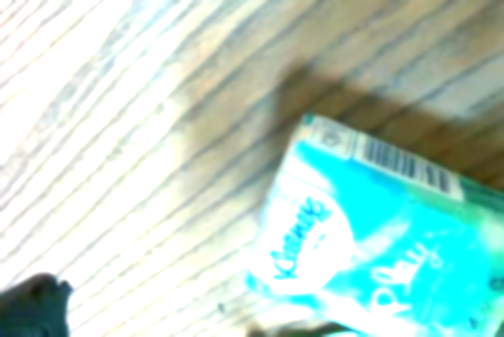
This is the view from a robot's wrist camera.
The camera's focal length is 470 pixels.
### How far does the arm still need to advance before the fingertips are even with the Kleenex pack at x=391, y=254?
~0.031 m

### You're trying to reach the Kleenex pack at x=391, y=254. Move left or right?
Right

